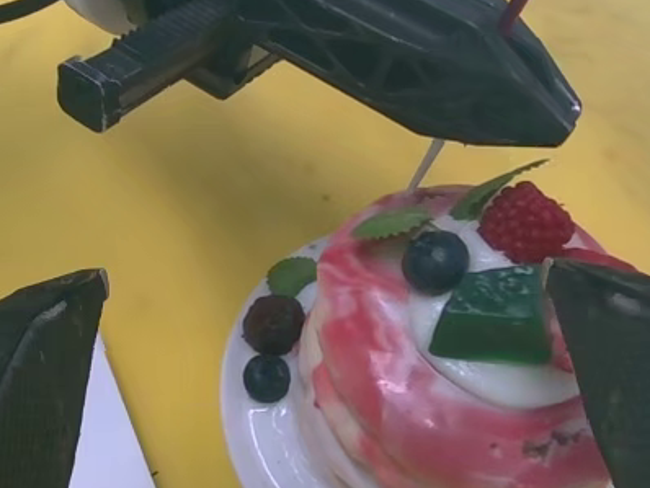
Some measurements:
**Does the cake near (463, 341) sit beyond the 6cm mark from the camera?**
yes

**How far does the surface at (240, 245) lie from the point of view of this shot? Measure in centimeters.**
23.7cm

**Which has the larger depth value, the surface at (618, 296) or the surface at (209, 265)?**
the surface at (209, 265)

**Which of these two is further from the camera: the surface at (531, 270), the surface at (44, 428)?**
the surface at (531, 270)

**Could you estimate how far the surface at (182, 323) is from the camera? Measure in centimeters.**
21.6cm

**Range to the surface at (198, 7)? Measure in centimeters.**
14.2cm

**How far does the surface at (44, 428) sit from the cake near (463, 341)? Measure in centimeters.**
8.6cm

